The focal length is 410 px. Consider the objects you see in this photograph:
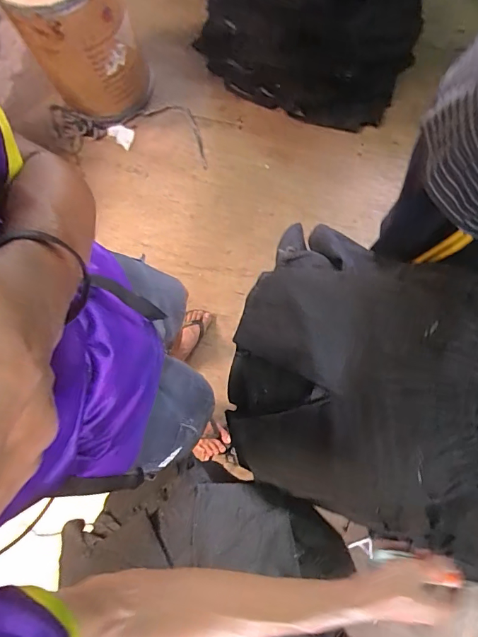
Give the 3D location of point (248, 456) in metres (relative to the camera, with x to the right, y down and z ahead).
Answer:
(0.023, 0.294, 0.856)

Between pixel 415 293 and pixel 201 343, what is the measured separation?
2.897 feet

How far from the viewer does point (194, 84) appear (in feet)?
5.666

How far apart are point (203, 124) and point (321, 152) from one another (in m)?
0.460

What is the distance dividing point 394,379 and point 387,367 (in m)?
0.023

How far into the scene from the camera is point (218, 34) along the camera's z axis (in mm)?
1638

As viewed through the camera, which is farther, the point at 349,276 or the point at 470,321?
the point at 349,276

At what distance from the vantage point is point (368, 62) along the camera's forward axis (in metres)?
1.350

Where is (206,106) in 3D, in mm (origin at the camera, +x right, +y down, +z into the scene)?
(-109, -793, 1684)

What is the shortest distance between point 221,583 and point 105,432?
214mm

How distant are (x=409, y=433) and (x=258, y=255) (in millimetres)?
996

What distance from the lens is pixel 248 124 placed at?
1.648 metres

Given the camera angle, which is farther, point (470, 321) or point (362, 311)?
point (362, 311)

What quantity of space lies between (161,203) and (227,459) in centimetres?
96.4

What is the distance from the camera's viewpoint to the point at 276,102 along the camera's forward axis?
161.0 centimetres

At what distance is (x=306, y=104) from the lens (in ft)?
5.061

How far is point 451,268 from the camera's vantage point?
2.443 feet

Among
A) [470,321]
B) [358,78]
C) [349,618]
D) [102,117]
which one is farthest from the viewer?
[102,117]

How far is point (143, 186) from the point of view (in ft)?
5.415

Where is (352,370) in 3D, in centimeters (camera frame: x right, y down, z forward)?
(20.0, 9.2, 70.1)

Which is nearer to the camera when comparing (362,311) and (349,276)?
(362,311)

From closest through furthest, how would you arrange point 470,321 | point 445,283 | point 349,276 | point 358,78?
point 470,321 → point 445,283 → point 349,276 → point 358,78

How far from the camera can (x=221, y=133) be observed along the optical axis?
5.430 ft
